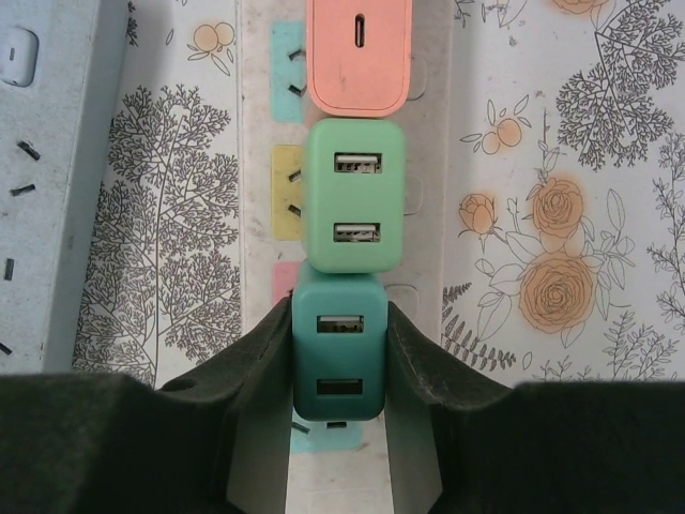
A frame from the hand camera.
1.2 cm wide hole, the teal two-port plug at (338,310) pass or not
no
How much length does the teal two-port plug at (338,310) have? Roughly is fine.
approximately 4 cm
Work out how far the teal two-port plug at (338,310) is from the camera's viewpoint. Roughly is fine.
approximately 11 cm
